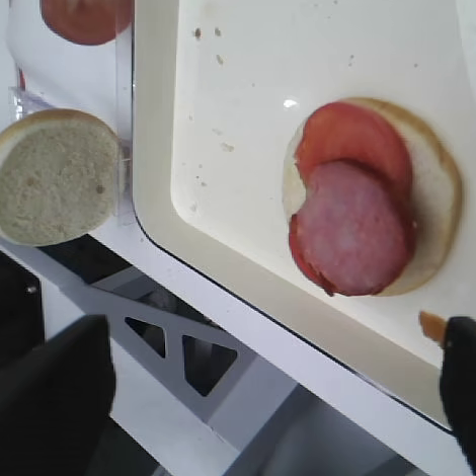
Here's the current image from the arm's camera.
<question>How far forward is the bun at 47,174, measured from the fingertips along where the gripper points?</question>
<answer>0.195 m in the pointing direction.</answer>
<question>What's the left-right separation from the fingertips to the bun at 47,174?</question>
<answer>About 0.140 m to the left, I think.</answer>
